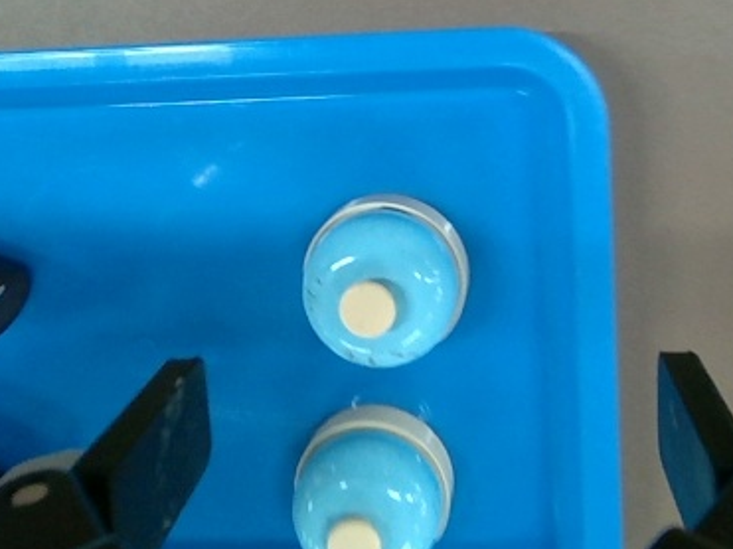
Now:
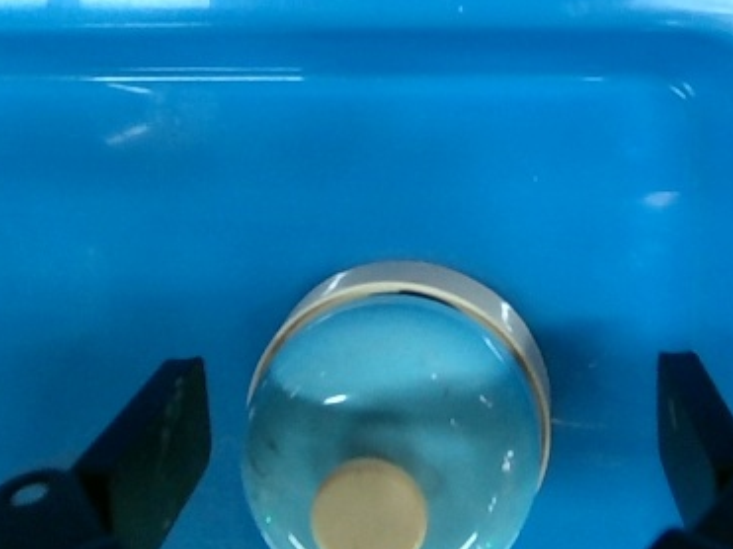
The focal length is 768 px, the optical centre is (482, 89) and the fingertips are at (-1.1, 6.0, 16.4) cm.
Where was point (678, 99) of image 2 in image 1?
[522, 102]
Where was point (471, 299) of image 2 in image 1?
[420, 211]
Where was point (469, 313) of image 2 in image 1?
[418, 217]
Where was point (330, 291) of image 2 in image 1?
[348, 209]
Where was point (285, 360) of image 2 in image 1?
[326, 239]
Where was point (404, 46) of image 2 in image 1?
[379, 78]
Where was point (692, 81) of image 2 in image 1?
[526, 92]
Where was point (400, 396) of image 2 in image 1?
[382, 255]
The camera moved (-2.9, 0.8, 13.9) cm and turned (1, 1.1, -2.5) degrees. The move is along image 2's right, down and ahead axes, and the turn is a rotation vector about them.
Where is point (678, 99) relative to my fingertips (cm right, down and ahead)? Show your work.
Same point in image 1: (522, 102)
Lens distortion: small
Corrected for the turn = (522, 102) rotated by (-1, -1.1, 2.5) degrees = (506, 117)
Parallax in x = 506 − 678 = -172 px
Pixels from centre = 506 − 482 = 24 px
Depth = (focal length × move right − pixels from centre × move ahead) ÷ parallax = (768 × (-2.9) − 24 × 13.9) ÷ (-172) = (-2227.2 − 333.6) ÷ (-172) = -2560.8 ÷ (-172) = 14.9 cm
Right of the camera = (x − centre x) × depth ÷ focal length = (678 − 482) × 14.9 ÷ 768 = 3.8 cm
Down from the camera = (y − centre y) × depth ÷ focal length = (99 − 89) × 14.9 ÷ 768 = 0.2 cm
From the fingertips = (right, down, depth) − fingertips = (3.8, 0.2, 14.9) − (-1.1, 6.0, 16.4) = (4.9, -5.8, -1.5) cm
Between the fingers? no
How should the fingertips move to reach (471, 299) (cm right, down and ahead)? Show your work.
Same point in image 1: (420, 211)
Lens distortion: small
Corrected for the turn = (420, 211) rotated by (-1, -1.1, 2.5) degrees = (399, 222)
Parallax in y = 222 − 299 = -77 px
Pixels from centre = 222 − 89 = 133 px
Depth = (focal length × move down − pixels from centre × move ahead) ÷ parallax = (768 × 0.8 − 133 × 13.9) ÷ (-77) = (614.4 − 1848.7) ÷ (-77) = -1234.3 ÷ (-77) = 16.0 cm
Right of the camera = (x − centre x) × depth ÷ focal length = (471 − 482) × 16.0 ÷ 768 = -0.2 cm
Down from the camera = (y − centre y) × depth ÷ focal length = (299 − 89) × 16.0 ÷ 768 = 4.4 cm
From the fingertips = (right, down, depth) − fingertips = (-0.2, 4.4, 16.0) − (-1.1, 6.0, 16.4) = (0.9, -1.6, -0.4) cm
Between the fingers? maybe
